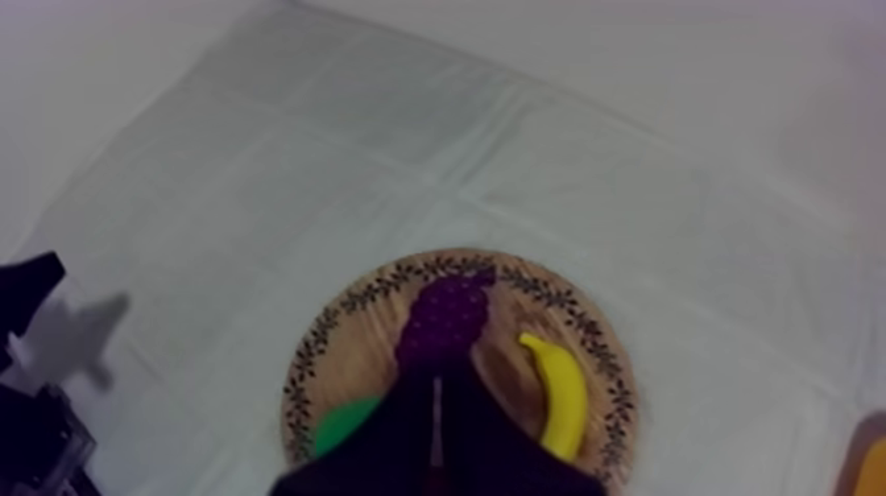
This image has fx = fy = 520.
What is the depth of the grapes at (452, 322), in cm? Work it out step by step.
Physical size ≈ 6.6 cm
Edges: (410, 307), (480, 333)
Apparent size = √((480 − 410)² + (333 − 307)²) = 75 px
Distance = focal length × physical size / apparent size = 520 × 6.6 / 75 = 45.8 cm
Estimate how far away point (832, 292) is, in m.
0.436
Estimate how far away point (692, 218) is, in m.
0.490
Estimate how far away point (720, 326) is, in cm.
43.3
